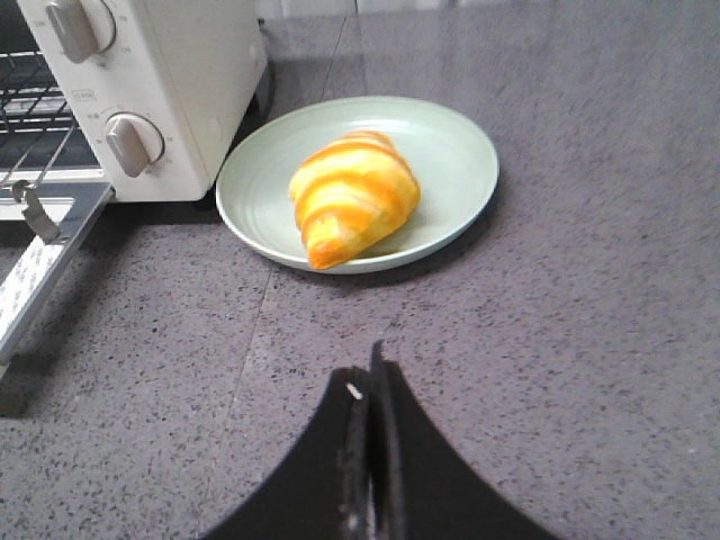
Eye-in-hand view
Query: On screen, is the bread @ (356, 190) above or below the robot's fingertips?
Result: above
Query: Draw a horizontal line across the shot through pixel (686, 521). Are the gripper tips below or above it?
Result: above
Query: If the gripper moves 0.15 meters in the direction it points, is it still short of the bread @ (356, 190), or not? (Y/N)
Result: Y
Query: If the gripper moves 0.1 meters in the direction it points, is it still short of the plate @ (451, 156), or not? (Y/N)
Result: Y
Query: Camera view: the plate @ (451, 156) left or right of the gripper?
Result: right
